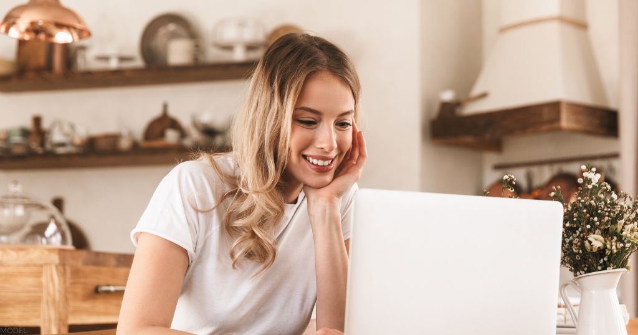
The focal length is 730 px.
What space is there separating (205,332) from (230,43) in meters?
2.44

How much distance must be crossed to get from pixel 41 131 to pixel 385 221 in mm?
3506

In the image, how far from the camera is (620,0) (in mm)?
3389

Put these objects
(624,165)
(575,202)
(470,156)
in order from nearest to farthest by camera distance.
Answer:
(575,202)
(624,165)
(470,156)

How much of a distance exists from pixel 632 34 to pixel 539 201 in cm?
256

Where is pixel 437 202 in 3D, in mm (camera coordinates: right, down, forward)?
(178, 52, 1093)

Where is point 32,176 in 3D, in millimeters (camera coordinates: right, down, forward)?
(-1668, 53, 4234)

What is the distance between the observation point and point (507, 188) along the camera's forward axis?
139 centimetres

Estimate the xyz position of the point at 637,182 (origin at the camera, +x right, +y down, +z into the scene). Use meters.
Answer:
(1.45, 0.07, 3.30)

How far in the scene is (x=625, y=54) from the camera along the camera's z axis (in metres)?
3.39

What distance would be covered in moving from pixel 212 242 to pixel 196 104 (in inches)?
101

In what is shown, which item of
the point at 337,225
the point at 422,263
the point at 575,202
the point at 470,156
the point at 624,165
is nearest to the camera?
the point at 422,263

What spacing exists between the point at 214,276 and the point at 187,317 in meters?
0.12

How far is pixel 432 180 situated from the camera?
3.77m

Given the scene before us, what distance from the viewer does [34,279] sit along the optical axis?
2170mm

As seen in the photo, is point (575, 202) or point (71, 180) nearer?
point (575, 202)

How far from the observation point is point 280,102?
1558mm

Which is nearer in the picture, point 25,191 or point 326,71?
point 326,71

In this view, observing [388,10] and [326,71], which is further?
[388,10]

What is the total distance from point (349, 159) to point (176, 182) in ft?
1.45

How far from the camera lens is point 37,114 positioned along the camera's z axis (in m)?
4.22

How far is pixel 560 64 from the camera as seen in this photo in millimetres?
3500

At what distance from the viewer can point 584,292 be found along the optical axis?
1.30m
